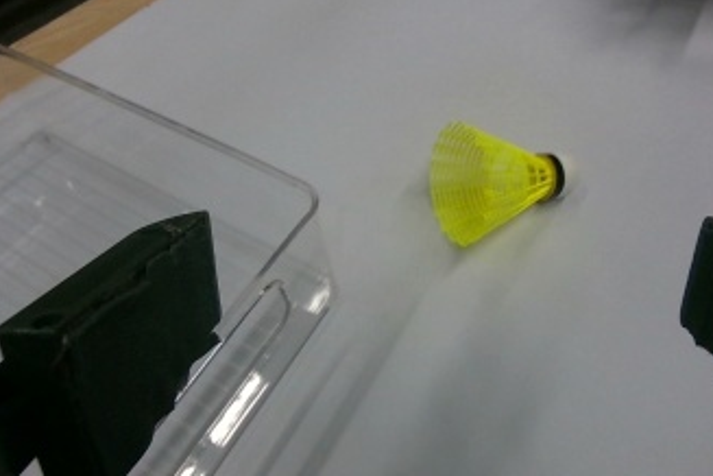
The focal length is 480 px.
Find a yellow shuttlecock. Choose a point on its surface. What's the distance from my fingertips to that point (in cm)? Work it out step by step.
Where the fingertips would meet: pixel (446, 245), depth: about 11.4 cm
Yellow shuttlecock: pixel (509, 171), depth: about 24.3 cm
Forward = object depth - fingertip depth = 24.3 - 11.4 = 12.9 cm
Right of the fingertips: about 4.3 cm
Down from the fingertips: about -3.0 cm
Total distance = sqrt(forward^2 + right^2 + down^2) = sqrt(12.9^2 + 4.3^2 + (-3.0)^2) = 13.9 cm
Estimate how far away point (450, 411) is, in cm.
21.3
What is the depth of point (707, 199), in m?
0.280
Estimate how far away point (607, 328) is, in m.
0.235
